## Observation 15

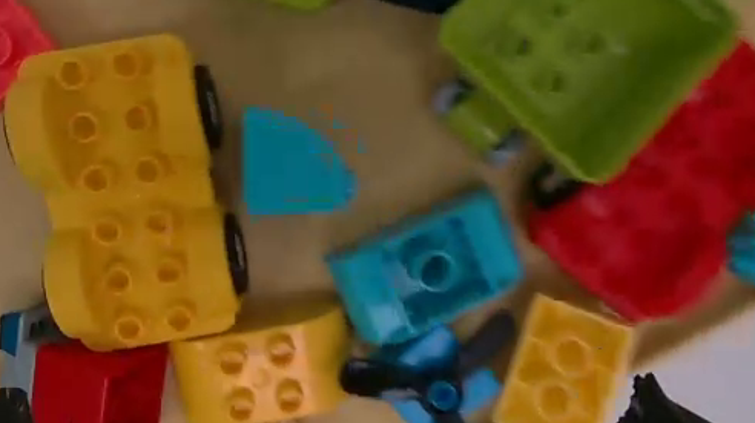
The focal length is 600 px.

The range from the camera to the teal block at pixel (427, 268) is 19.9 cm.
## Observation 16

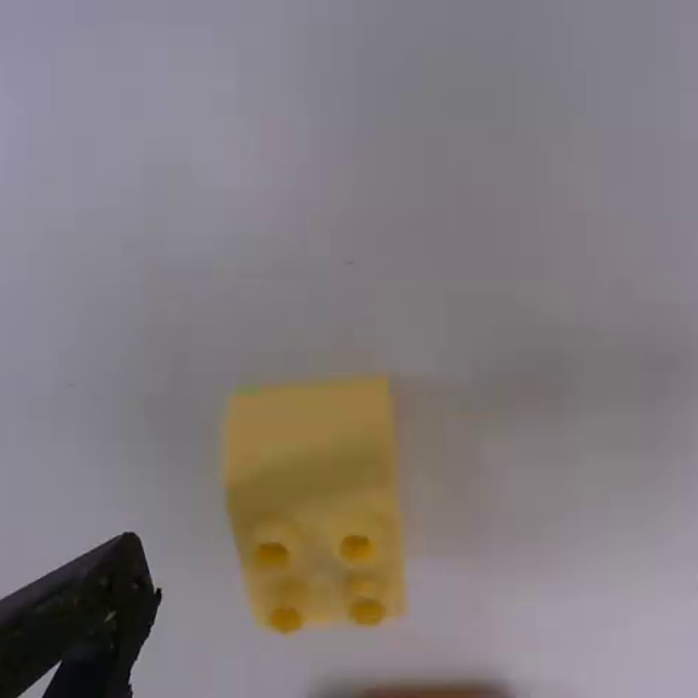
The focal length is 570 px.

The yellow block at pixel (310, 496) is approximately 3.0 cm in width.
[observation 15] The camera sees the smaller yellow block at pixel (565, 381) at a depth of 19.8 cm.
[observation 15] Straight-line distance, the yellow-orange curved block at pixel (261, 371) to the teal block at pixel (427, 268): 6.5 cm.
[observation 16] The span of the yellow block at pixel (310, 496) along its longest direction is 4.8 cm.
